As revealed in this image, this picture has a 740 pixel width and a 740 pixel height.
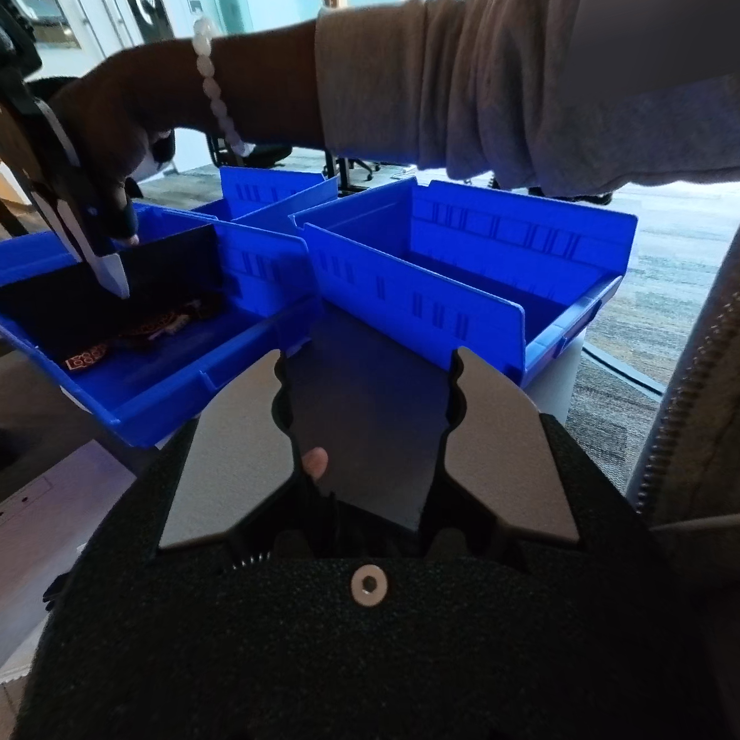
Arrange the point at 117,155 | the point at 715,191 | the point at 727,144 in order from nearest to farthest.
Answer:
the point at 727,144 → the point at 117,155 → the point at 715,191

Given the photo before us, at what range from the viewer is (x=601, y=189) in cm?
19.0

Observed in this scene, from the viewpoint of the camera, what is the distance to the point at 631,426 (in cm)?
102.1

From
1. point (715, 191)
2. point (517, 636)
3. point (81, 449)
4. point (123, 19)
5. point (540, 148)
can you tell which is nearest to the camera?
point (517, 636)

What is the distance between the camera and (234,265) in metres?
0.36

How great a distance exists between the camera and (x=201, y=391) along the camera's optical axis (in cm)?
24.2

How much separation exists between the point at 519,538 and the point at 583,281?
0.37 metres

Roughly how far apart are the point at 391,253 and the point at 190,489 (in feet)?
1.49

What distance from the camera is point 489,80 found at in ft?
0.57

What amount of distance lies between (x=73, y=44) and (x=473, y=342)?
5.30m

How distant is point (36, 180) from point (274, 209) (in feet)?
0.70

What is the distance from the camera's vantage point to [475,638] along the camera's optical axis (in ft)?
0.14

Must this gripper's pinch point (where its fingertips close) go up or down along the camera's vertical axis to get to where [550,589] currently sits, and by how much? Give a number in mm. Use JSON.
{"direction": "down", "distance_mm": 46}

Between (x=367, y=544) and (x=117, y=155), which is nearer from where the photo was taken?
(x=367, y=544)

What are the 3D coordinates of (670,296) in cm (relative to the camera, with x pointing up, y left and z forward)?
(36.2, -147.2, 152.3)

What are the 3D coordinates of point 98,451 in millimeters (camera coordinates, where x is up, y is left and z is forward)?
(-67, 224, 256)

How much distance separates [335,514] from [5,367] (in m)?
0.42

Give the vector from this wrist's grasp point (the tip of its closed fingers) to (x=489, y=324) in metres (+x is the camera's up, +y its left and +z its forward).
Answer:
(0.024, -0.085, 0.076)

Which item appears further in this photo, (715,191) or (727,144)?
(715,191)

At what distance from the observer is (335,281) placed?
35.4 centimetres

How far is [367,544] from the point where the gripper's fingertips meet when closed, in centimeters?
11.6

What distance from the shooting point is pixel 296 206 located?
0.42 m

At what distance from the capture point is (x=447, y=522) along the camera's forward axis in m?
0.08

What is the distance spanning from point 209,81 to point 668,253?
2.53 meters

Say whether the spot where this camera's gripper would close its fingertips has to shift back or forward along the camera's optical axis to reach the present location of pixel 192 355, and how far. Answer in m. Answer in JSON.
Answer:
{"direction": "forward", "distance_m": 0.188}

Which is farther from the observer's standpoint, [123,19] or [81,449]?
[123,19]

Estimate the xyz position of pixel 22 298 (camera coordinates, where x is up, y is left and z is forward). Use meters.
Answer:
(0.054, 0.261, 0.233)
